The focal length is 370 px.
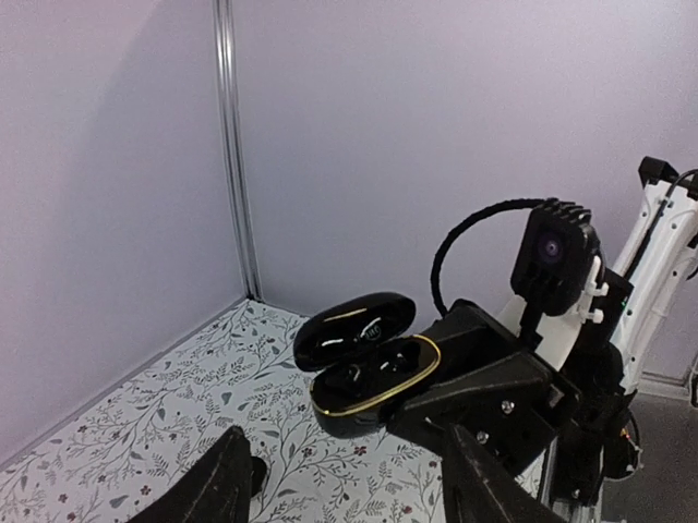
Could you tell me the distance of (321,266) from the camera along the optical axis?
810 millimetres

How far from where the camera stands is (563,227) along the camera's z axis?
153 mm

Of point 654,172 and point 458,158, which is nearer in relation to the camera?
point 654,172

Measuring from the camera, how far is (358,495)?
1.345 feet

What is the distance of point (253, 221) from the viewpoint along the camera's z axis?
0.864 meters

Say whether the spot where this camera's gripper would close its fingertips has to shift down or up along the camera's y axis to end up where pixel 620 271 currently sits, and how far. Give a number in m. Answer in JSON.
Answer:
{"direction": "up", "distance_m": 0.037}

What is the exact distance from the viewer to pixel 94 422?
49.8cm

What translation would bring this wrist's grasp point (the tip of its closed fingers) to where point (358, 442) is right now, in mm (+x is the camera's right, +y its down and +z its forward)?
(17, 218, 399)

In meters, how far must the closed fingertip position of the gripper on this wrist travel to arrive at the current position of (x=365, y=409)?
0.032

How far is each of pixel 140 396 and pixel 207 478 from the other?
2.097 ft

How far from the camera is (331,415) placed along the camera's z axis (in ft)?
0.412

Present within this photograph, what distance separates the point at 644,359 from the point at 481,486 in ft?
1.344

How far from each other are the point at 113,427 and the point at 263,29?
31.55 inches

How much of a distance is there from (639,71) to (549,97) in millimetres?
159

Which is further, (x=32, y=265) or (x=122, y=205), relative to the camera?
(x=122, y=205)

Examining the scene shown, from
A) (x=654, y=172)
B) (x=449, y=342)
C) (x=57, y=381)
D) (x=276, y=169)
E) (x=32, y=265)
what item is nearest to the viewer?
(x=449, y=342)

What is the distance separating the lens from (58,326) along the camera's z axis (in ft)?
1.631

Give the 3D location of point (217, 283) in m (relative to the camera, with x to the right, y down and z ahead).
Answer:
(-0.300, 0.064, 0.833)

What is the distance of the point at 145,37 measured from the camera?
0.547 meters

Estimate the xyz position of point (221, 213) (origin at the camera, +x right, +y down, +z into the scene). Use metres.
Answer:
(-0.284, -0.099, 0.818)

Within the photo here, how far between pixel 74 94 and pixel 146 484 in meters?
0.615

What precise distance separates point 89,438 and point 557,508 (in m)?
0.704

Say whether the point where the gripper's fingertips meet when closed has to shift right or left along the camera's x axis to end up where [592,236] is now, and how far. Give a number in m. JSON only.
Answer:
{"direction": "right", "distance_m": 0.111}

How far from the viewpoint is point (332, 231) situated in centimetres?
76.3

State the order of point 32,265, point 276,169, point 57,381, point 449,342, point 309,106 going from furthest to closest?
point 276,169 → point 309,106 → point 57,381 → point 32,265 → point 449,342

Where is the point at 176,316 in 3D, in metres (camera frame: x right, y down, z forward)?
(-0.362, 0.128, 0.732)
